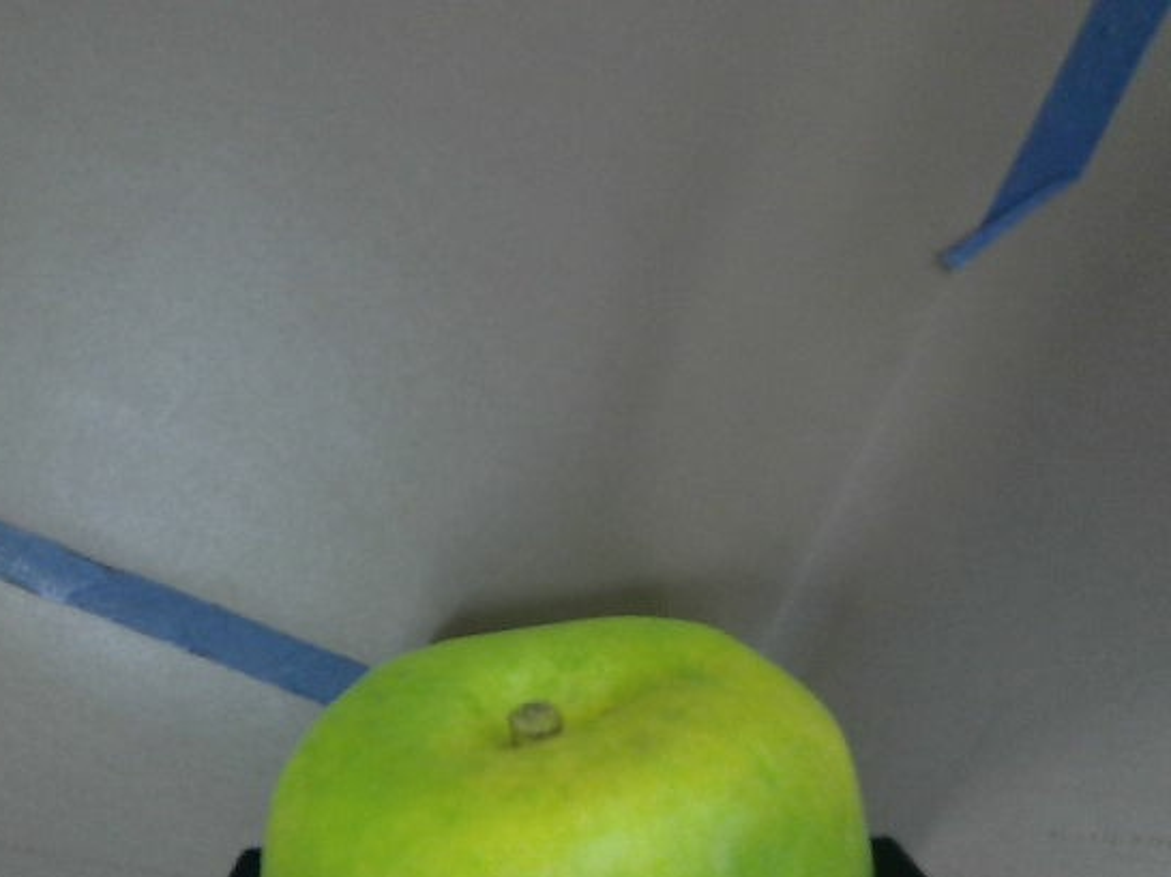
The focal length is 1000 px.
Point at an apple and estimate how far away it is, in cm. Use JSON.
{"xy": [593, 824], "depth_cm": 11.5}
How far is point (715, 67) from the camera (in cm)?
14.3
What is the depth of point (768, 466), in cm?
15.6
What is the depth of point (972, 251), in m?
0.146
